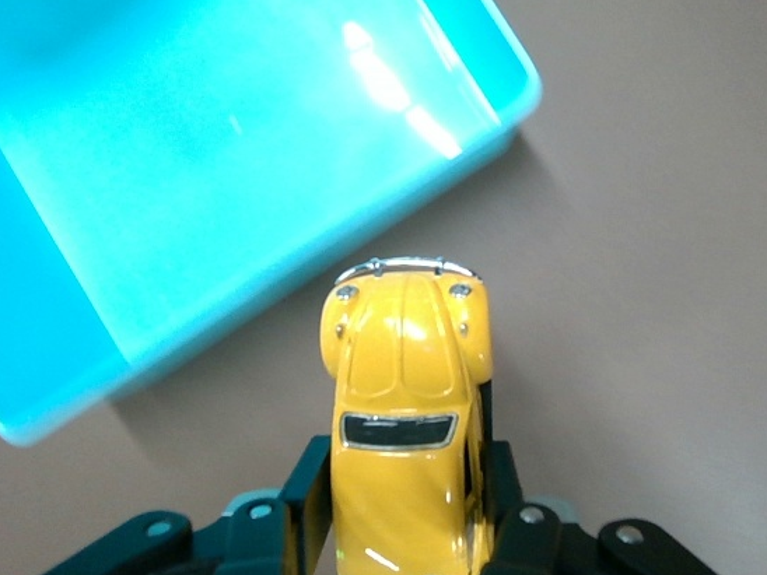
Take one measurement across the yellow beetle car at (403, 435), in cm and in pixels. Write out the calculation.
True size ≈ 3.9 cm
Edge pixels: (332, 441), (483, 430)
Size in pixels = √((483 − 332)² + (441 − 430)²) = 151 px
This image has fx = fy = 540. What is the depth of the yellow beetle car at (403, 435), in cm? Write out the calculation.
Depth = focal length × true size / size in pixels = 540 × 3.9 / 151 = 13.9 cm
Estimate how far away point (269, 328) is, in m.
0.358
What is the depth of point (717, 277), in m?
0.334
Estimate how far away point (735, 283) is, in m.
0.333
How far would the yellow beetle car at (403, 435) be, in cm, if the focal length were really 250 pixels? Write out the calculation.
Depth = focal length × true size / size in pixels = 250 × 3.9 / 151 = 6.5 cm
